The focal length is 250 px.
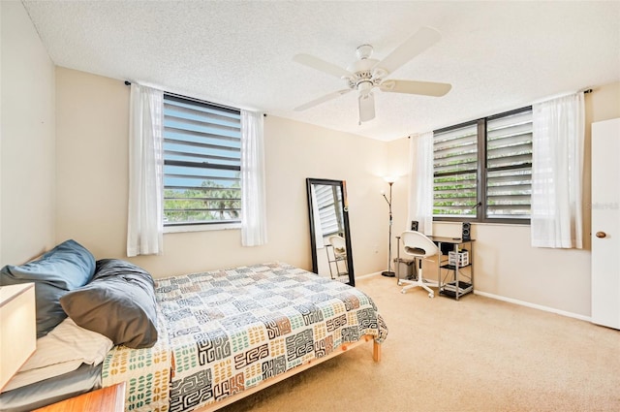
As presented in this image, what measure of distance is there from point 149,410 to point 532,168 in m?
4.13

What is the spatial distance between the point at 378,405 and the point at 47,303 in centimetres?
187

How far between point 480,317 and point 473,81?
2.52m

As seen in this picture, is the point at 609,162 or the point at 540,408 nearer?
the point at 540,408

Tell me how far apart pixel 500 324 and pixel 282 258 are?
2.56m

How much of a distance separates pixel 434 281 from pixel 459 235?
87cm

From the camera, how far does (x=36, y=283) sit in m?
1.17

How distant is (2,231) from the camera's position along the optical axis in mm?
1355

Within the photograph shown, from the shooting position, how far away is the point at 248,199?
3125 millimetres

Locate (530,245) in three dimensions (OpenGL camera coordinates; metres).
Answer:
(2.71, -0.49, -3.10)

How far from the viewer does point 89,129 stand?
237 centimetres

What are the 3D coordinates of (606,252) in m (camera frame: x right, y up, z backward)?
(2.95, -0.46, -2.50)

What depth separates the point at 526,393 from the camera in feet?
5.49

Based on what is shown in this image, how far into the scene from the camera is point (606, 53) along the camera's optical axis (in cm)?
208

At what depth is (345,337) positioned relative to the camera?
185cm

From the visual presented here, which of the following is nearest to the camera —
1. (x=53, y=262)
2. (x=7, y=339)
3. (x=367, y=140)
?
(x=7, y=339)

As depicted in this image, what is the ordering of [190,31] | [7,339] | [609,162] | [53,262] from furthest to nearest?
[609,162] > [190,31] > [53,262] > [7,339]

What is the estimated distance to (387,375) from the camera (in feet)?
6.06

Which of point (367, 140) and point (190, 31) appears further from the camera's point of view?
point (367, 140)

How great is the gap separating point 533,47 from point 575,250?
2.25 metres

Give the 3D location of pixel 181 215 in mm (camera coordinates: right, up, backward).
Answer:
(-1435, -108, -2818)

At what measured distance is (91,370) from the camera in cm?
114

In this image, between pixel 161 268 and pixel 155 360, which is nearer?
pixel 155 360
